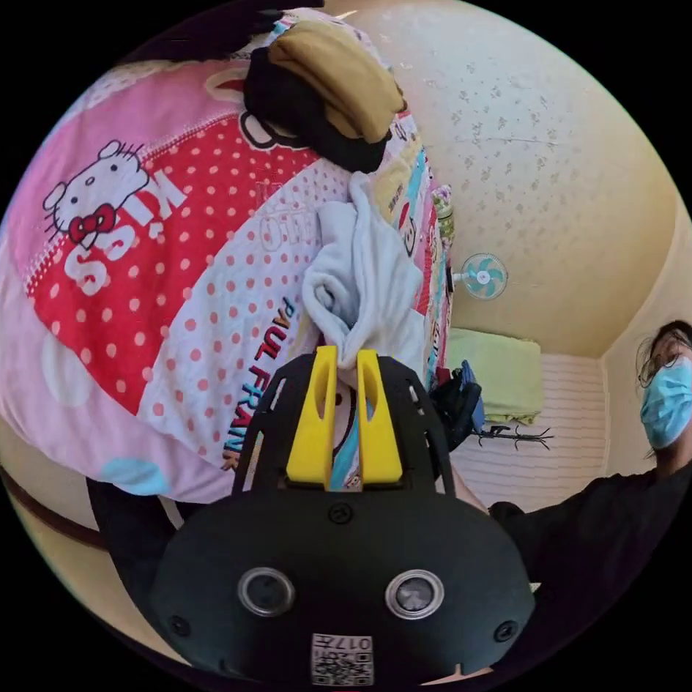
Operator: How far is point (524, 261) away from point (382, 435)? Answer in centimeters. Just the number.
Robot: 215
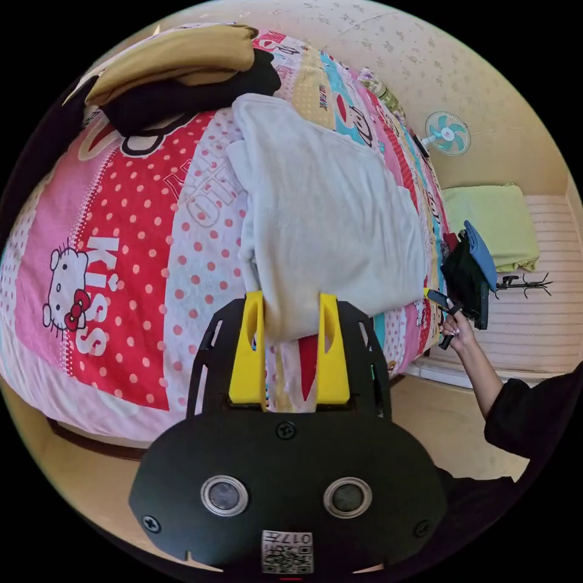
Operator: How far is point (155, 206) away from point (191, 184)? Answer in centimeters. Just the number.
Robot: 5
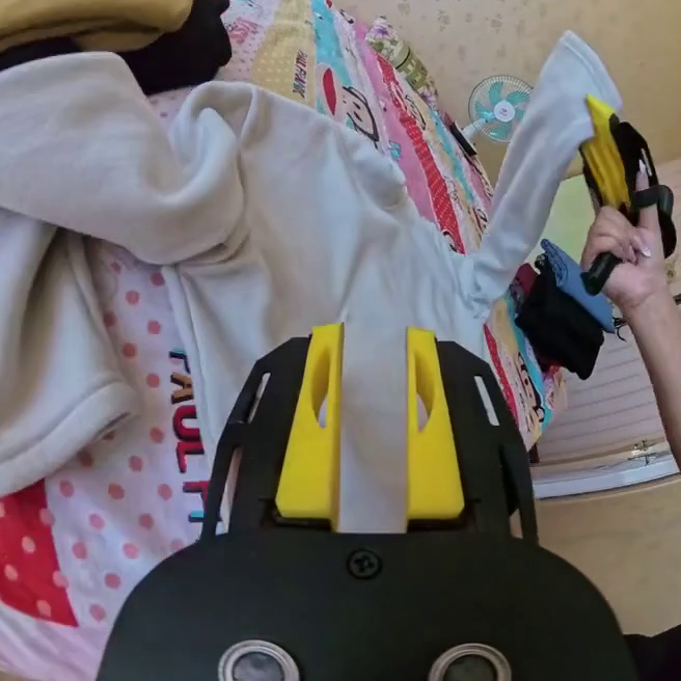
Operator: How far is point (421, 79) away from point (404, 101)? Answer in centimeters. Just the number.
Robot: 41
